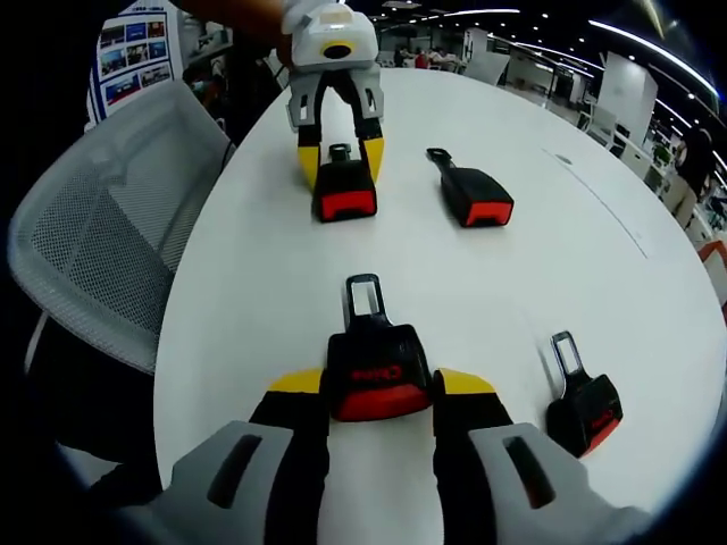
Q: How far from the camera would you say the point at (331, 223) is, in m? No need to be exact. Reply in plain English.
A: From the viewpoint of this photo, the point at (331, 223) is 0.19 m away.
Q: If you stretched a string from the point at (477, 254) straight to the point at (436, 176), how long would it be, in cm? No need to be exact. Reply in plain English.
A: The real-world distance between the point at (477, 254) and the point at (436, 176) is approximately 12 cm.
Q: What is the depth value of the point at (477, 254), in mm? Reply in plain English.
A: Seen from the camera, the point at (477, 254) lies at a depth of 170 mm.
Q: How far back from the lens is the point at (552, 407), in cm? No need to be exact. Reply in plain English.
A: Seen from the camera, the point at (552, 407) lies at a depth of 9 cm.
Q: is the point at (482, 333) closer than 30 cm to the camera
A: yes
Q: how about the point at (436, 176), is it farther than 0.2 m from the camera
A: yes
